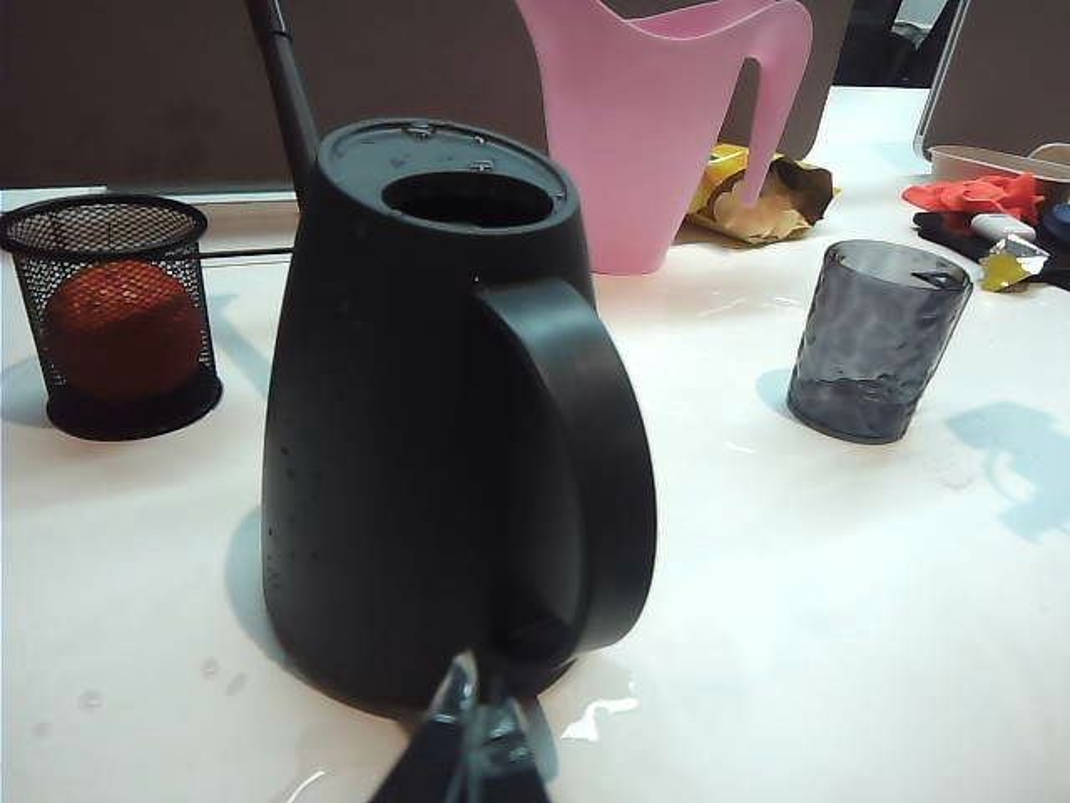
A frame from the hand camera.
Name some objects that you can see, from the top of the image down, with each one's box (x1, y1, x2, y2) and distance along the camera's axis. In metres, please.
1. pink plastic pitcher: [517, 0, 811, 274]; 0.554 m
2. black watering can: [247, 0, 655, 706]; 0.216 m
3. yellow snack bag: [687, 144, 836, 244]; 0.780 m
4. beige plastic bowl: [930, 146, 1070, 202]; 0.976 m
5. red cloth: [903, 172, 1043, 224]; 0.864 m
6. black mesh cup: [0, 194, 222, 440]; 0.352 m
7. gray glass cup: [787, 241, 971, 443]; 0.404 m
8. red ball: [43, 259, 202, 403]; 0.360 m

